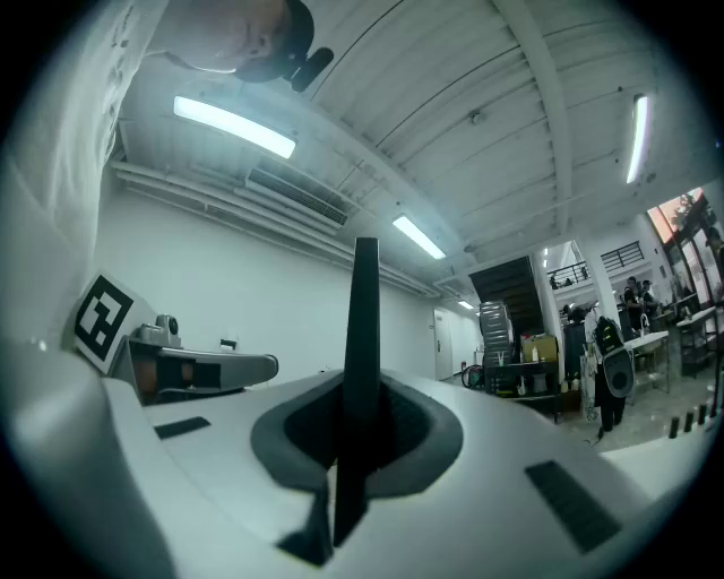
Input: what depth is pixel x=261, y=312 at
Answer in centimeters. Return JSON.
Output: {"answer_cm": 188}
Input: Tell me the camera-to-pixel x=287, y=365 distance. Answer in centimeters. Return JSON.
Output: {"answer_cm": 189}
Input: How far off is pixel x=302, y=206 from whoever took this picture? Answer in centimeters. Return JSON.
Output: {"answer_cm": 180}
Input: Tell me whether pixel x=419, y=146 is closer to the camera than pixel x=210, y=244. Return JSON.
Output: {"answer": true}
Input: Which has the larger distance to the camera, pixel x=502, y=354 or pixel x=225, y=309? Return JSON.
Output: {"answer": "pixel x=502, y=354"}
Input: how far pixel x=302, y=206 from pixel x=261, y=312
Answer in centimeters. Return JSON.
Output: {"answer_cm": 134}
